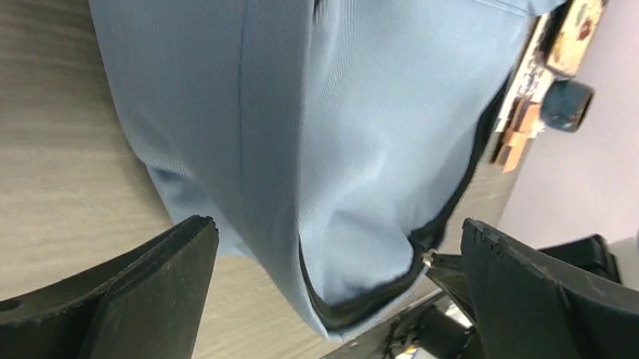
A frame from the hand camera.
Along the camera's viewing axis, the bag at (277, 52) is 103 millimeters out.
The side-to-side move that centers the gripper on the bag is 14 millimeters left.
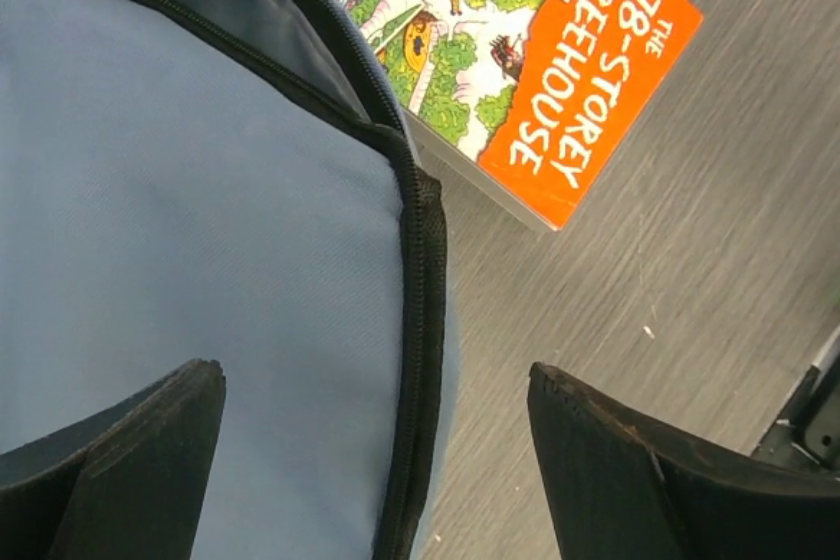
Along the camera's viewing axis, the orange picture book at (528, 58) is 257 millimeters out.
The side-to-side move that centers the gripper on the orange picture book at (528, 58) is 69 millimeters right.
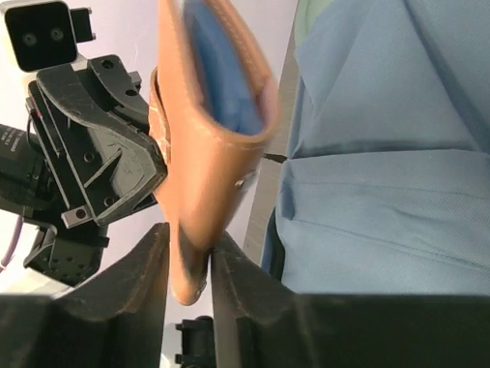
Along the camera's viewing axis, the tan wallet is 89 millimeters out.
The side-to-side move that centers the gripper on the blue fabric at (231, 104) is 11 millimeters right.
